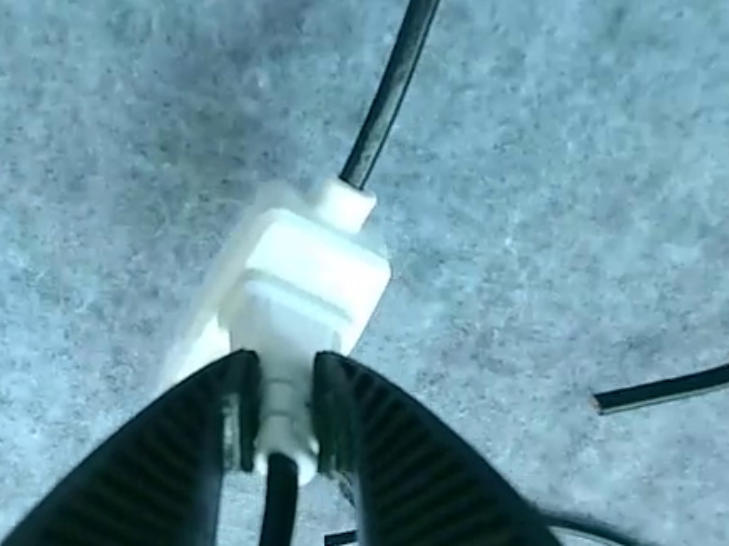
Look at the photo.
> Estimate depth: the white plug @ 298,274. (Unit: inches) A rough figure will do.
6 in
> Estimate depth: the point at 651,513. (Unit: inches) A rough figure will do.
9 in
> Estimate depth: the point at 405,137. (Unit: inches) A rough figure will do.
7 in
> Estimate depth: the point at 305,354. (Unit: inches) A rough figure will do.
5 in
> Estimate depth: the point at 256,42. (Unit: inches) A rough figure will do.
6 in
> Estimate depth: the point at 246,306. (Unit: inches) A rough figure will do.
6 in
